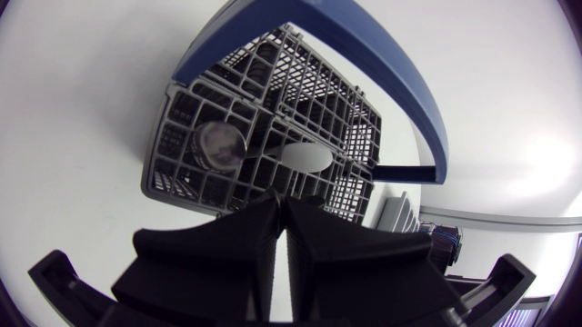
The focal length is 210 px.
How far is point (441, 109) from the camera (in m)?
0.523
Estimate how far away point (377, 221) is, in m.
0.483
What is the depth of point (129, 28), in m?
0.161
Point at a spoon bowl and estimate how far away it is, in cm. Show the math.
Pixel: (305, 156)
Opposite edges: (280, 158), (333, 158)
Apparent span = 333 - 280 = 53 px
Actual span ≈ 3.5 cm
Distance from the camera = focal length × actual span / apparent span = 210 × 3.5 / 53 = 13.9 cm
